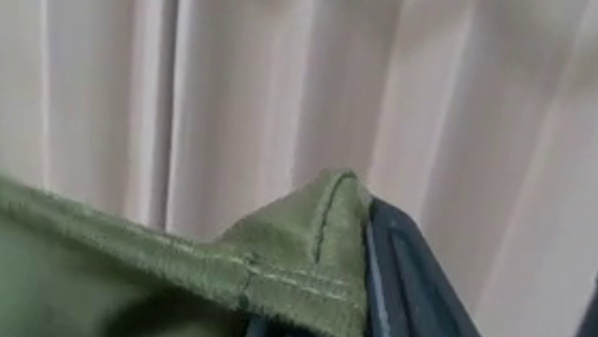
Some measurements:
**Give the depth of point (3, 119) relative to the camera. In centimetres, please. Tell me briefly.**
Approximately 104.9 cm.

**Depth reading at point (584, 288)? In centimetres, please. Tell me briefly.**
About 79.5 cm.

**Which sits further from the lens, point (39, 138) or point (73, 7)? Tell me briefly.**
Point (39, 138) is farther.

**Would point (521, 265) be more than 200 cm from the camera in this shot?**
no

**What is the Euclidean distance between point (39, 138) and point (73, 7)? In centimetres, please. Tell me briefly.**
26.2 cm or so.

